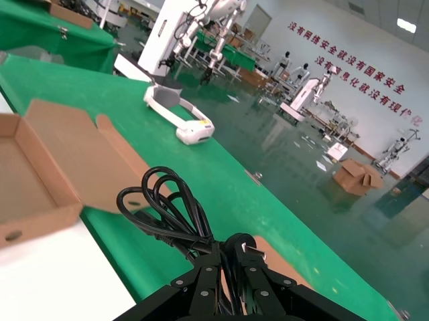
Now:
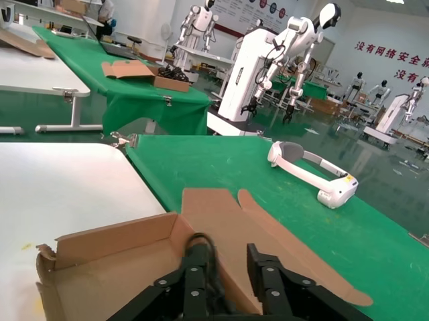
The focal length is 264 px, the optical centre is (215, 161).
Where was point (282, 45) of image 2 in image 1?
[205, 4]
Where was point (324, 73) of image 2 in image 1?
[257, 46]
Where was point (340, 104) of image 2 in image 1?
[265, 78]
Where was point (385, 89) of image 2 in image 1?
[306, 72]
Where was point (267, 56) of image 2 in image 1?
[190, 12]
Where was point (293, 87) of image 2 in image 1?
[214, 50]
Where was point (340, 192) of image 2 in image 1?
[192, 130]
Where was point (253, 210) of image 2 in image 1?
[107, 132]
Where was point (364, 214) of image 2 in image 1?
[214, 153]
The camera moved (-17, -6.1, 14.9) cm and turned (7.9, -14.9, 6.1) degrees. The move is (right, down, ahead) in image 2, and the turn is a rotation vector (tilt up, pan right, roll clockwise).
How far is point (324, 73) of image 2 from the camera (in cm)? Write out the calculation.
Match in image 1: (257, 46)
Lens distortion: small
Corrected for the turn = (257, 46) rotated by (-7.9, 14.9, -6.1) degrees = (317, 73)
Parallax in x = 317 − 324 = -7 px, too small to triangulate
Estimated depth ≈ 653.9 cm
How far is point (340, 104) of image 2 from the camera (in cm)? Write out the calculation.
Match in image 1: (265, 78)
Lens distortion: small
Corrected for the turn = (265, 78) rotated by (-7.9, 14.9, -6.1) degrees = (330, 103)
Parallax in x = 330 − 340 = -10 px
Pixels from centre = 330 − 215 = 115 px
Depth = (focal length × move right − pixels from centre × move ahead) / parallax = (264 × (-17) − 115 × 14.9) / (-10) = (-4488 − 1713.5) / (-10) = -6201.5 / (-10) = 620.1 cm
